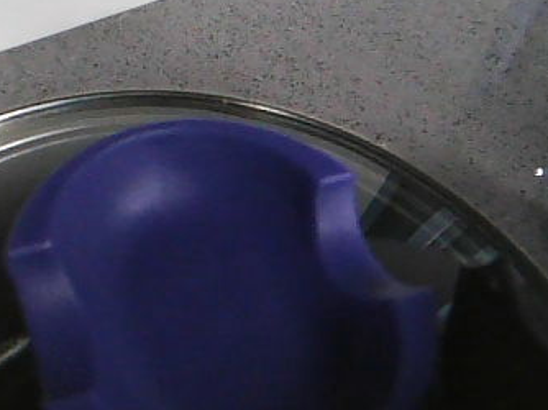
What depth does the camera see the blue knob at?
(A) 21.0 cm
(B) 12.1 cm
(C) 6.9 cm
B
